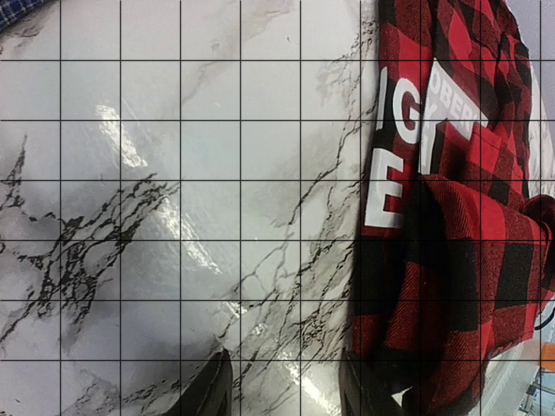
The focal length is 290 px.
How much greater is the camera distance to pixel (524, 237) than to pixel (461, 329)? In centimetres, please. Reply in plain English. Roughly 3.7 centimetres farther from the camera.
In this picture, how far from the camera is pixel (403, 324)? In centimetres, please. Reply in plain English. About 11.4 centimetres from the camera.
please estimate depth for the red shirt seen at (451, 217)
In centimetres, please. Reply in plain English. Somewhere near 11.3 centimetres.
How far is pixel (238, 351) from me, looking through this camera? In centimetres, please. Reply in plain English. Somewhere near 10.9 centimetres.
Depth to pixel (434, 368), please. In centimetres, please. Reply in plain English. Depth: 10.5 centimetres.
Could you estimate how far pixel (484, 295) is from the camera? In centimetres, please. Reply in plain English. It's about 10.8 centimetres away.
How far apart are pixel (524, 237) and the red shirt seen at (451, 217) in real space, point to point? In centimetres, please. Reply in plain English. About 7.5 centimetres, straight-line.
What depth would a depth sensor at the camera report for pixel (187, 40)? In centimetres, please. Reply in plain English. Pixel (187, 40) sits about 9.2 centimetres away.
